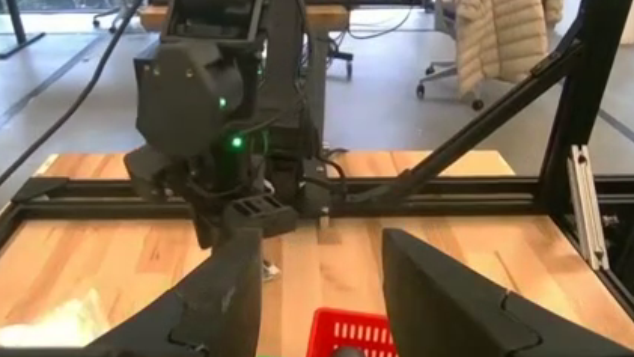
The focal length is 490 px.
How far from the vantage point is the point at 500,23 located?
2.814 meters

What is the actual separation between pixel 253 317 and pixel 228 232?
30.7cm

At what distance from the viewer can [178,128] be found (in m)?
0.331

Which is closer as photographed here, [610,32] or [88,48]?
[610,32]

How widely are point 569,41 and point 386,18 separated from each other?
4.314m

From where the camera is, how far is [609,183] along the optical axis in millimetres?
719

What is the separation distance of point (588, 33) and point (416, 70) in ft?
10.813

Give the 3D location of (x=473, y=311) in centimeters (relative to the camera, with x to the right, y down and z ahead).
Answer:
(2.2, 1.8, 7.0)

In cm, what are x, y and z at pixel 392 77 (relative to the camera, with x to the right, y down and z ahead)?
(54.7, -74.4, 361.3)

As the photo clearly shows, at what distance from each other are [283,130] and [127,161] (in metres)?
0.245

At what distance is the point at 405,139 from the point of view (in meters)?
2.755

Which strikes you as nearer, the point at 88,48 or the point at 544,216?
the point at 544,216

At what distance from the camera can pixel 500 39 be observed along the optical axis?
2.848 metres

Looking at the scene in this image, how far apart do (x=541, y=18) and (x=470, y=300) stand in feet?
10.098

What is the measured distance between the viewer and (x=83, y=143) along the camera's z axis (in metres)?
2.591

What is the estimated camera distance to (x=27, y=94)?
3.303 m

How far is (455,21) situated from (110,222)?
106.58 inches

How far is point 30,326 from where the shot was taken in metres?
0.428

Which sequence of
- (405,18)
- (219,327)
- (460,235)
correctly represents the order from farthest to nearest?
(405,18)
(460,235)
(219,327)

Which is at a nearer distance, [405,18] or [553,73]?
[553,73]

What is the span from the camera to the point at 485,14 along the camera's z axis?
2812 mm

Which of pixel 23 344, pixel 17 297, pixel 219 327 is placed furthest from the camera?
pixel 17 297

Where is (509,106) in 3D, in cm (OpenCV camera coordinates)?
(23.0, -8.7, 59.8)
